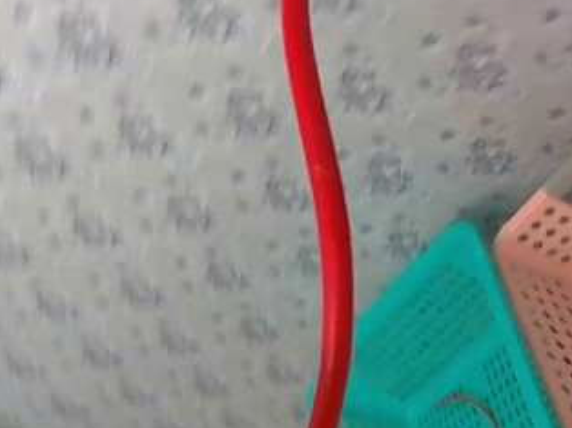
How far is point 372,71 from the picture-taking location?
1.777ft

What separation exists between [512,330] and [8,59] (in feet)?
1.327

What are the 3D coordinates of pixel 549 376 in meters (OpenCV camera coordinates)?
(0.179, 0.110, 0.473)

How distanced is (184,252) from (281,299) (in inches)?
4.45

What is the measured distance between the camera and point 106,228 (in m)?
0.632

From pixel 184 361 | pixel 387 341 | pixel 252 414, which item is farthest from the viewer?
pixel 252 414

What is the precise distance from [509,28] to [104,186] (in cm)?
33.9

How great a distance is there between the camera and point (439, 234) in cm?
65.6

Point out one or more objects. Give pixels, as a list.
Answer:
- red cable (321, 219)

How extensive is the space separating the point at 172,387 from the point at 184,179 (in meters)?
0.304

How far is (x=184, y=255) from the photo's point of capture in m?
0.659

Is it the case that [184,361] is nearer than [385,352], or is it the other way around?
[385,352]

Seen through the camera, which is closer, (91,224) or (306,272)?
(91,224)

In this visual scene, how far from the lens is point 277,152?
586 mm

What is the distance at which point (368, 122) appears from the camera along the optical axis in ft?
1.873

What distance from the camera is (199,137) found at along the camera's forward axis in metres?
0.573

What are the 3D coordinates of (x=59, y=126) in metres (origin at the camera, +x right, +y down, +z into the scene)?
(-0.176, -0.067, 0.560)

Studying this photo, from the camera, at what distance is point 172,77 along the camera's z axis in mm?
536
